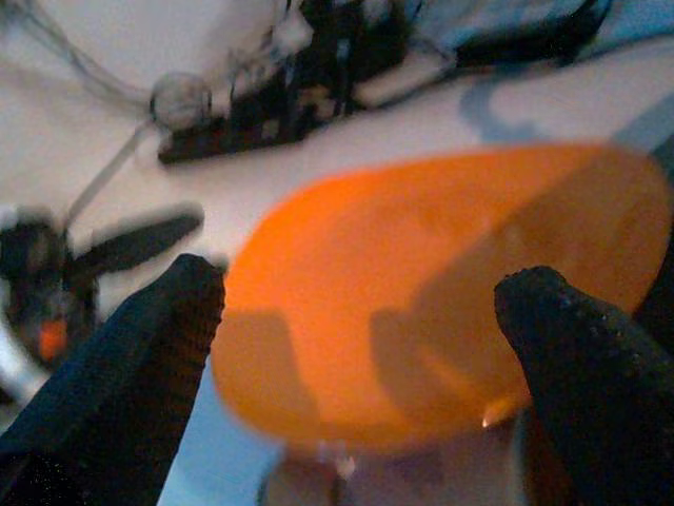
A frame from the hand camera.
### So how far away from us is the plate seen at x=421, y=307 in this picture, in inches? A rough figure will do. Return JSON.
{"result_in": 8}

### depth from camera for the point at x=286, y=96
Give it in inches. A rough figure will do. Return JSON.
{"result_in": 20}

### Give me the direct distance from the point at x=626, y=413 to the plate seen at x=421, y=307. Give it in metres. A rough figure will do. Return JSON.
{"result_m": 0.14}

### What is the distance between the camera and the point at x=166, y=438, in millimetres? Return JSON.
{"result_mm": 72}

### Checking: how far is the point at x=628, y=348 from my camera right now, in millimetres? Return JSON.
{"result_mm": 64}

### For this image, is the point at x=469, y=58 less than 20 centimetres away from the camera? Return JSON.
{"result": false}

